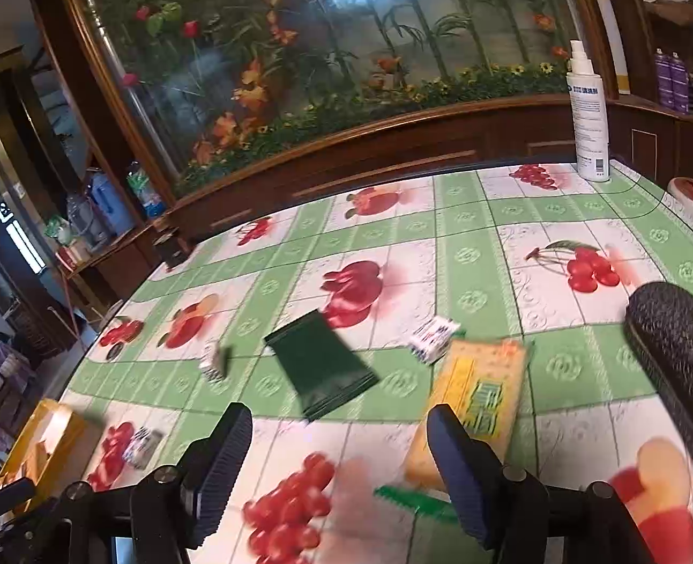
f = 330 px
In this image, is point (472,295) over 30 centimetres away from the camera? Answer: nope
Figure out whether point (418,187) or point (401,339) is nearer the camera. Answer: Going with point (401,339).
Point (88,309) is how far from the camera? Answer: Looks like 181.7 centimetres.
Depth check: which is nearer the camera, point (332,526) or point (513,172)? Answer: It looks like point (332,526) is nearer.
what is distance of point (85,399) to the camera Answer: Maybe 31.6 centimetres.
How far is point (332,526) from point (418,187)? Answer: I'd say 39.1 centimetres.
